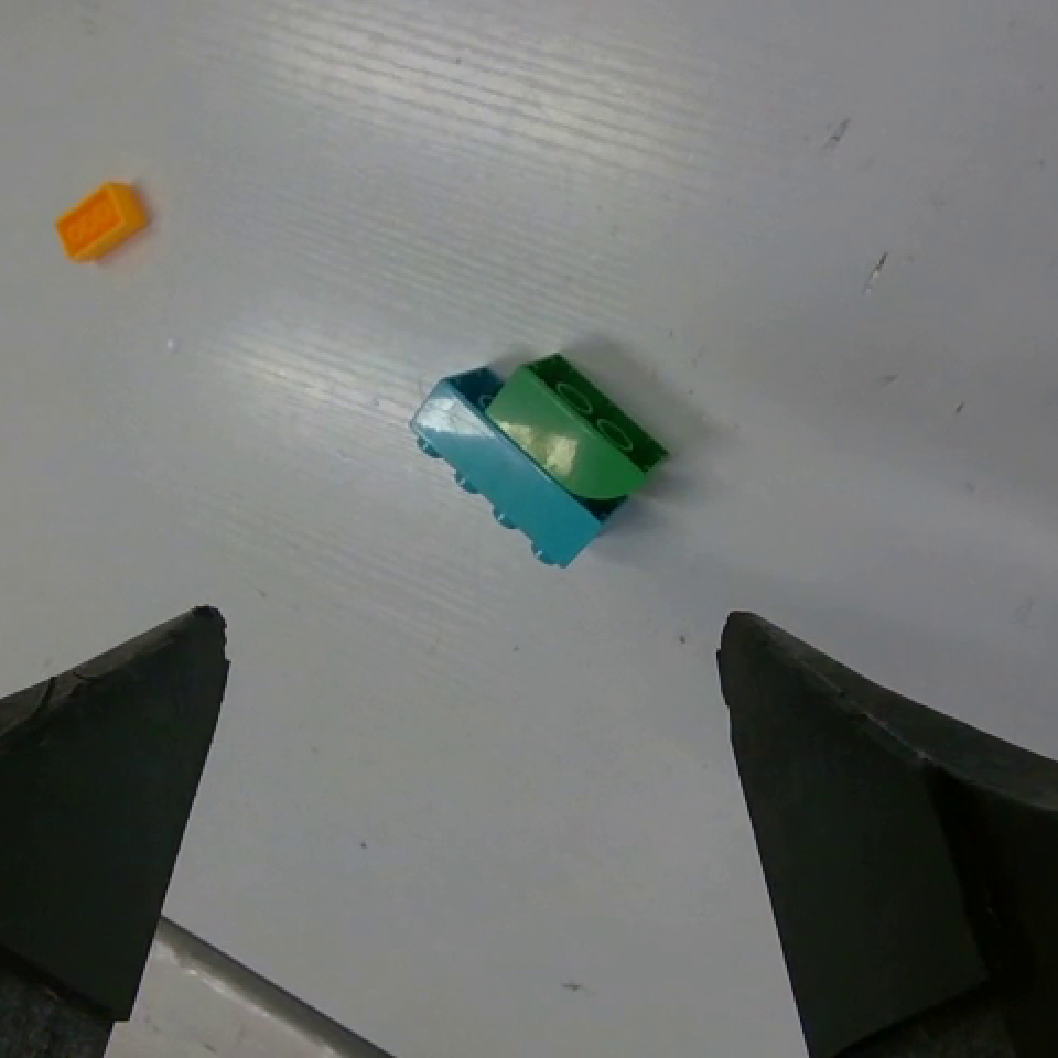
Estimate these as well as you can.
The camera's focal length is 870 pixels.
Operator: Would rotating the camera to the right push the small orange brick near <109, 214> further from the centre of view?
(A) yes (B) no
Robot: A
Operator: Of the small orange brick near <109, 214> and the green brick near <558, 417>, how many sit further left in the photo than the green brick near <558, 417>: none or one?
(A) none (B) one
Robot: B
